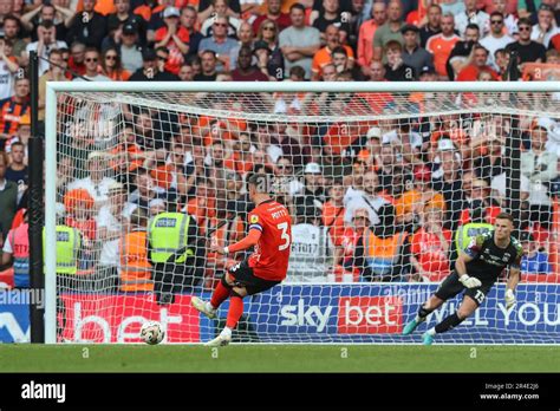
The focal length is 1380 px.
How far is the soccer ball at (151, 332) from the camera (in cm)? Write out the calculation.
Endpoints: (140, 332), (165, 332)
Physical size ≈ 22.2 cm
Size in pixels = 165 - 140 = 25 px
Depth = focal length · physical size / size in pixels = 1380 · 22.2 / 25 = 1225.4 cm
